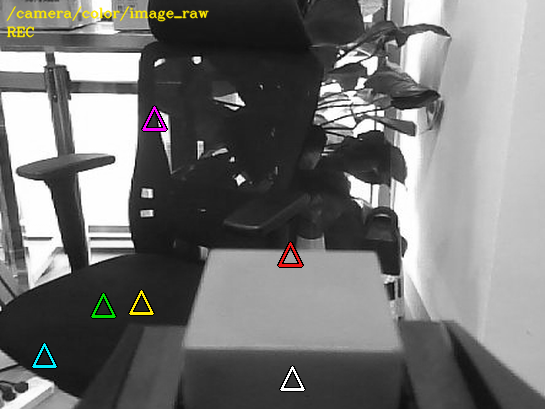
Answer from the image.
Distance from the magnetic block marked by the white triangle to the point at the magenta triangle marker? Approximately 1.435 meters.
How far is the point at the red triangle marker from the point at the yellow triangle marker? Somewhere around 1.172 meters.
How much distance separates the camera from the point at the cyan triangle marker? Its depth is about 1.094 meters.
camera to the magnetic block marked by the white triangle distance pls Approximately 0.083 meters.
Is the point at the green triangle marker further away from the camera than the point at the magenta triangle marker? No
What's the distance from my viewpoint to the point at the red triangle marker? The camera is 0.107 meters from the point at the red triangle marker.
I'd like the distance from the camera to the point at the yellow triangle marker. It's 1.233 meters away.
